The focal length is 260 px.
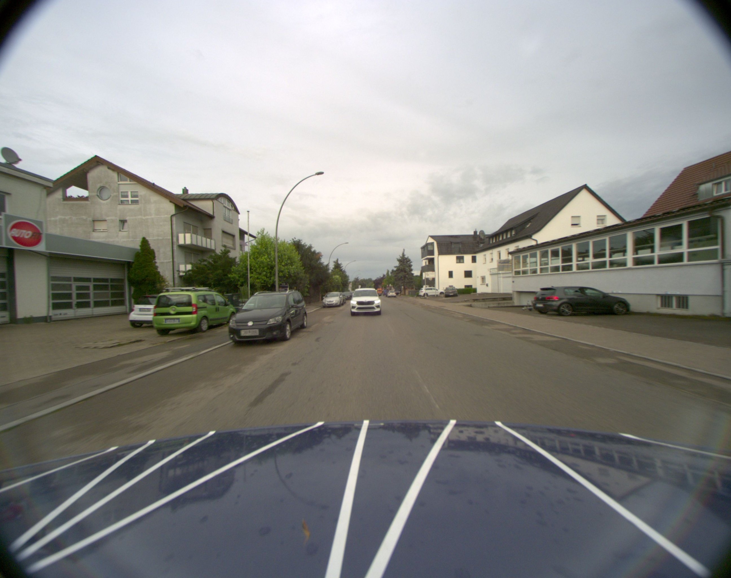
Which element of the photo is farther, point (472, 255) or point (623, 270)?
point (472, 255)

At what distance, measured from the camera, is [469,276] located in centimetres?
4883

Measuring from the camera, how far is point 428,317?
15595 mm

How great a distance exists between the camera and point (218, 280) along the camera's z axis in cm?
2254

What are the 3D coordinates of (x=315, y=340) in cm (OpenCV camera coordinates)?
(-175, 165, 878)

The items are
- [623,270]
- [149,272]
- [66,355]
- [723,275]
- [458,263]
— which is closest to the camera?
[66,355]

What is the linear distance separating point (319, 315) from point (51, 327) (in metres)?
13.2

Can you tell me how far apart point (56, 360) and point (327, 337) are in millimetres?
7308

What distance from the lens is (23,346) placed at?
844cm

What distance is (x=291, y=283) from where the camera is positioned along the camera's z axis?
2322cm

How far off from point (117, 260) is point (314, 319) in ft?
43.1

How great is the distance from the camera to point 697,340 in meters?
7.17

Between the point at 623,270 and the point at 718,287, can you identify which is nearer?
the point at 718,287

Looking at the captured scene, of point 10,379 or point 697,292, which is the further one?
point 697,292

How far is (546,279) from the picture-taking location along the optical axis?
19.2m

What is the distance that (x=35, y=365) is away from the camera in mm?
6497

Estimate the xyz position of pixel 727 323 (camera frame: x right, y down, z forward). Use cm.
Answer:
(1312, 112, 933)

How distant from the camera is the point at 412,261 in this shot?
69832mm

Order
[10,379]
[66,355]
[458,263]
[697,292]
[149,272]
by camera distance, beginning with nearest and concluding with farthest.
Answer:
[10,379], [66,355], [697,292], [149,272], [458,263]

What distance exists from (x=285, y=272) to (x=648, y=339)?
21.6 metres

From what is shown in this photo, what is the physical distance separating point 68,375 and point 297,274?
18.4 m

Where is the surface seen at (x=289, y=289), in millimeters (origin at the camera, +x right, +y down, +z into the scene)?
(-7047, -212, 23469)

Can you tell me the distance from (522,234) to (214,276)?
111 ft
